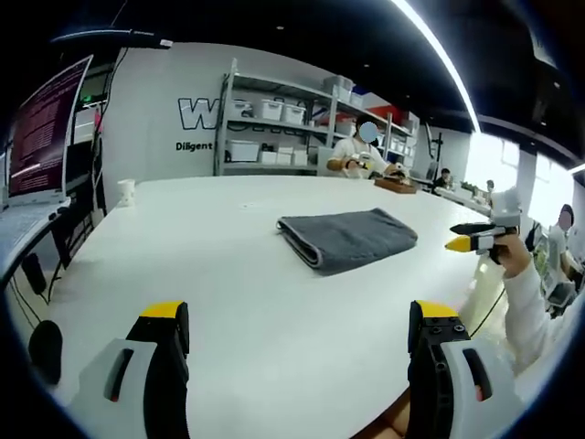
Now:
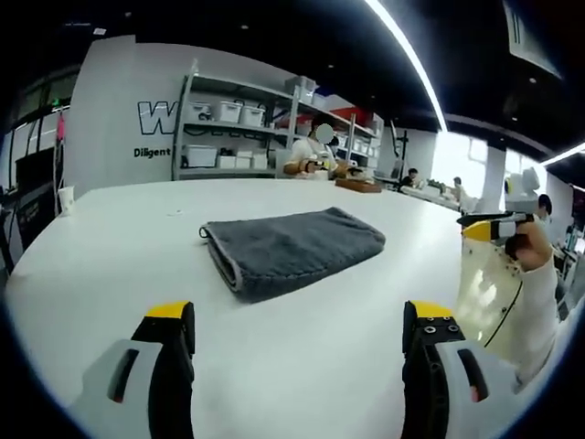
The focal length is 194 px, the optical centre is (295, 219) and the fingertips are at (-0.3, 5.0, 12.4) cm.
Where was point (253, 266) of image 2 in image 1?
[328, 250]
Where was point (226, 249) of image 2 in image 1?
[304, 238]
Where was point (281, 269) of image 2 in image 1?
[346, 253]
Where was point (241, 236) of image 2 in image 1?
[313, 228]
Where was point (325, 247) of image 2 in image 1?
[373, 239]
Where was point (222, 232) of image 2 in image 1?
[297, 225]
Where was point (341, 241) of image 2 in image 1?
[384, 236]
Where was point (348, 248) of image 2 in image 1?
[389, 242]
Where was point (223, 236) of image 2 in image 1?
[299, 228]
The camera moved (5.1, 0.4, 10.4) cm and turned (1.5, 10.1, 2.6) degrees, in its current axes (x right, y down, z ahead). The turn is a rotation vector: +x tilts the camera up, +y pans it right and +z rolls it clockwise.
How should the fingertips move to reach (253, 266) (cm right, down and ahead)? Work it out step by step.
In image 1: (328, 250)
Lens distortion: small
Corrected for the turn = (328, 250) rotated by (-1.5, -10.1, -2.6) degrees = (295, 254)
Parallax in x = 295 − 253 = 42 px
Pixels from centre = 295 − 295 = 0 px
Depth = (focal length × move right − pixels from centre × move ahead) / parallax = (194 × 5.1 − 0 × 10.4) / 42 = (989.4 − 0) / 42 = 989.4 / 42 = 23.6 cm
Right of the camera ≈ -5.4 cm
Down from the camera ≈ 5.9 cm
Offset = (right, down, depth) − fingertips = (-5.4, 5.9, 23.6) − (-0.3, 5.0, 12.4) = (-5.1, 0.9, 11.2) cm
Between the fingers? no
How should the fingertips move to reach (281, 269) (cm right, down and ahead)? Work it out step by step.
In image 1: (346, 253)
Lens distortion: too large to triangulate
Depth by eye ≈ 24.0 cm
Right of the camera = (x − centre x) × depth / focal length = (281 − 295) × 24.0 / 194 = -1.7 cm
Down from the camera = (y − centre y) × depth / focal length = (269 − 219) × 24.0 / 194 = 6.2 cm
Offset = (right, down, depth) − fingertips = (-1.7, 6.2, 24.0) − (-0.3, 5.0, 12.4) = (-1.4, 1.2, 11.6) cm
Between the fingers? no
